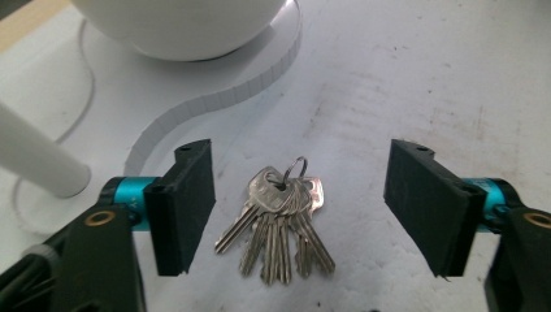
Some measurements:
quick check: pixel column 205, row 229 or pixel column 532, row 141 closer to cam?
pixel column 205, row 229
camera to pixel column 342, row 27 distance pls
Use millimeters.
235
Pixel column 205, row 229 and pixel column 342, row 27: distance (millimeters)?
193
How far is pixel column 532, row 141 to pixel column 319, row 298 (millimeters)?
164
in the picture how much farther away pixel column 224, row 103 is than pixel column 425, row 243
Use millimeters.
103
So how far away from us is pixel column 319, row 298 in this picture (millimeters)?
130
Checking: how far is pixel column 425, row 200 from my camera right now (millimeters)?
85
